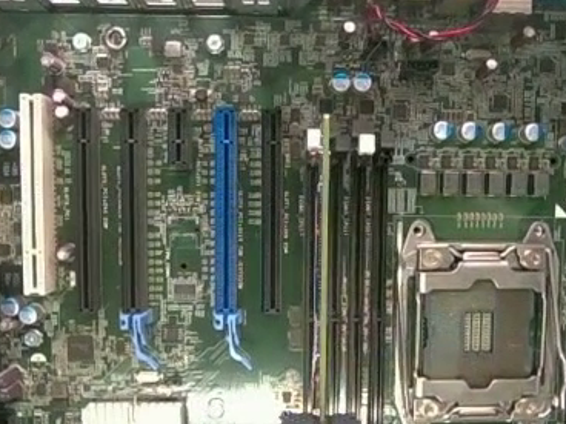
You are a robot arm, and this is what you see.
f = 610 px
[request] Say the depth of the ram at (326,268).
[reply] 10.7 inches
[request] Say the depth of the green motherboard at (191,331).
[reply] 10.9 inches
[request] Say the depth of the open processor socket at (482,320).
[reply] 10.9 inches
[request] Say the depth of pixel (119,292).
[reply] 10.9 inches
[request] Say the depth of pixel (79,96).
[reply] 10.8 inches
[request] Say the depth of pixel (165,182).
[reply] 10.9 inches
